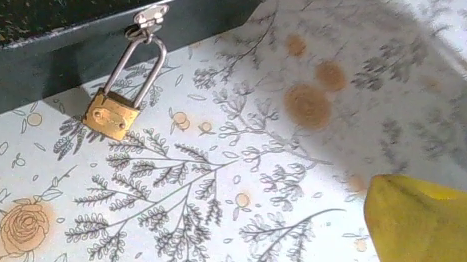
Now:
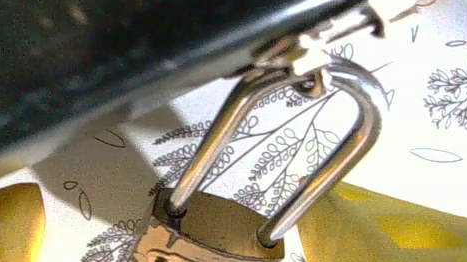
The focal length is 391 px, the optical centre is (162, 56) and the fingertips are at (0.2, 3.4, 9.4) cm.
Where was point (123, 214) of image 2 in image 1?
[76, 113]
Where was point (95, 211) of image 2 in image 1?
[66, 111]
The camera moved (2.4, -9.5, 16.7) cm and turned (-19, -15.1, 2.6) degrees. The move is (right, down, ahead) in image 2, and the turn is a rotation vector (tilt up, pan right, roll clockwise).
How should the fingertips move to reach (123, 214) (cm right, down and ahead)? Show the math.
In image 1: (76, 113)
Lens distortion: small
With the camera's turn undone = (76, 113) rotated by (19, 15.1, -2.6) degrees = (181, -17)
Parallax in y = -17 - 214 = -231 px
Pixels from centre = -17 - 56 = -73 px
Depth = (focal length * move down - pixels from centre * move ahead) / parallax = (391 * (-9.5) - (-73) * 16.7) / (-231) = (-3714.5 - (-1219.1)) / (-231) = -2495.4 / (-231) = 10.8 cm
Right of the camera = (x - centre x) * depth / focal length = (123 - 162) * 10.8 / 391 = -1.1 cm
Down from the camera = (y - centre y) * depth / focal length = (214 - 56) * 10.8 / 391 = 4.4 cm
From the fingertips = (right, down, depth) - fingertips = (-1.1, 4.4, 10.8) - (0.2, 3.4, 9.4) = (-1.3, 1.0, 1.4) cm
Would closing now pinch that exact spot? maybe
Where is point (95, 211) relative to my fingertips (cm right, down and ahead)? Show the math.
In image 1: (66, 111)
Lens distortion: small
With the camera's turn undone = (66, 111) rotated by (19, 15.1, -2.6) degrees = (171, -18)
Parallax in y = -18 - 211 = -229 px
Pixels from centre = -18 - 56 = -74 px
Depth = (focal length * move down - pixels from centre * move ahead) / parallax = (391 * (-9.5) - (-74) * 16.7) / (-229) = (-3714.5 - (-1235.8)) / (-229) = -2478.7 / (-229) = 10.8 cm
Right of the camera = (x - centre x) * depth / focal length = (95 - 162) * 10.8 / 391 = -1.9 cm
Down from the camera = (y - centre y) * depth / focal length = (211 - 56) * 10.8 / 391 = 4.3 cm
From the fingertips = (right, down, depth) - fingertips = (-1.9, 4.3, 10.8) - (0.2, 3.4, 9.4) = (-2.1, 0.9, 1.4) cm
Would closing now pinch that exact spot? maybe
